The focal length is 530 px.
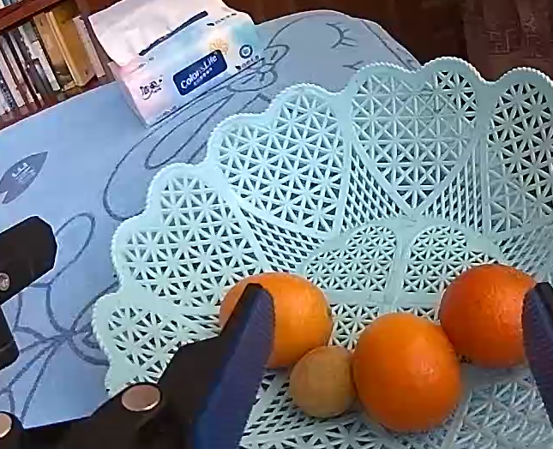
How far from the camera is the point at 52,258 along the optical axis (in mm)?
172

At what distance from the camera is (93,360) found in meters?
0.25

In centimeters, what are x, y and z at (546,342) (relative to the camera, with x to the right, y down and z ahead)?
(5.1, 2.4, 9.0)

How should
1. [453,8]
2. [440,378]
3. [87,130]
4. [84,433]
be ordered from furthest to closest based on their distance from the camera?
[453,8], [87,130], [440,378], [84,433]

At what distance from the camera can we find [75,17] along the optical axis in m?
1.16

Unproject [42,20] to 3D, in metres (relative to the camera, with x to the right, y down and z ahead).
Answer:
(-0.613, -0.477, 1.165)

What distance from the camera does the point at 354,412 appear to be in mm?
183

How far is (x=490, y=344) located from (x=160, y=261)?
0.463ft

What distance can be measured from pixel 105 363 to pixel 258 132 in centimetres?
14.1

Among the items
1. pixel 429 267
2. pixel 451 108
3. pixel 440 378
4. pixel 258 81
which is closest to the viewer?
pixel 440 378

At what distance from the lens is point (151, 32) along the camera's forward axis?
0.44 metres

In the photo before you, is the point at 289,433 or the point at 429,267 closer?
the point at 289,433

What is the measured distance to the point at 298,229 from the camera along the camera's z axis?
260 millimetres

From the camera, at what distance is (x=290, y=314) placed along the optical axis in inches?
7.50

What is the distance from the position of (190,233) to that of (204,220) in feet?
0.03

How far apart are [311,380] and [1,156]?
0.48 meters

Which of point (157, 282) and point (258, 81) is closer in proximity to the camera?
point (157, 282)

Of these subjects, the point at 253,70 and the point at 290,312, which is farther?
the point at 253,70

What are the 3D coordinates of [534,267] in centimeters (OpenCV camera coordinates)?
(10.3, 2.0, 19.5)

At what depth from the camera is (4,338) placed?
11.4 cm

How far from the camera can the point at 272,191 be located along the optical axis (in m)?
0.27

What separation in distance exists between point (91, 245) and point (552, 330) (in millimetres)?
294
